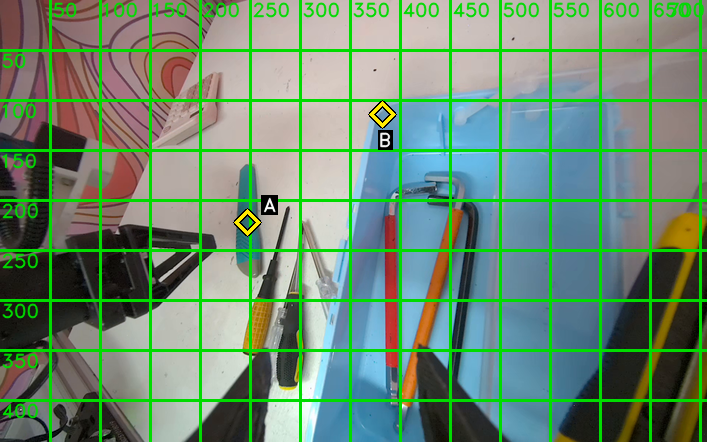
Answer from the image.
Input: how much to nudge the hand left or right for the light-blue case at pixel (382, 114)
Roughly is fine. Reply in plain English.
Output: It's 4 centimeters right.
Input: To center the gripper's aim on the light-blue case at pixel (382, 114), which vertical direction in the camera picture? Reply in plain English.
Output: Direction: up.
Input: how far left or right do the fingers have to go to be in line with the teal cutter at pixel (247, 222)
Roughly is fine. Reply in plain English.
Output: About 12 centimeters left, I think.
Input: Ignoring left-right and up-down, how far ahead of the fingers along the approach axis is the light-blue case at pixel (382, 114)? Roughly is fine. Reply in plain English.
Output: 17 centimeters forward.
